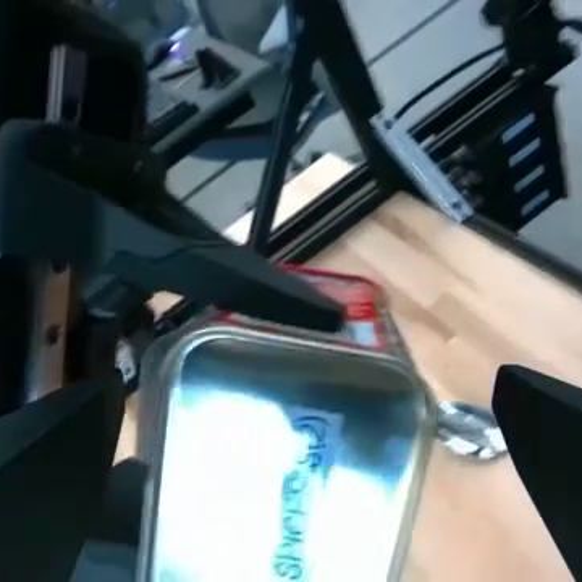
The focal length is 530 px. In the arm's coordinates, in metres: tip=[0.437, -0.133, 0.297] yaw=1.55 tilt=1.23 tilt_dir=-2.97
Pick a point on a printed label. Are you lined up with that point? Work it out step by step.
Printed label: at (316, 422)
Where the gripper would land, going straight down: (310, 387)
Error right in the picture ≈ 0.003 m
Error up in the picture ≈ -0.014 m
Picture right, in the arm's axes = (cos(yaw), sin(yaw)) = (cos(1.55), sin(1.55)) = (0.021, 1.000)
Picture up, in the arm's axes = (-sin(yaw), cos(yaw)) = (-1.000, 0.021)
Move = error right × picture right + error up × picture up = 0.003 × (0.021, 1.000) + (-0.014) × (-1.000, 0.021) = (0.014, 0.003) m
New position = tip + move = (0.437, -0.133) + (0.014, 0.003) = (0.451, -0.130) m
Distance to move = √(0.014² + 0.003²) = 0.014 m
Lined up (within 0.02 m)? 0.014 < 0.02, so yes
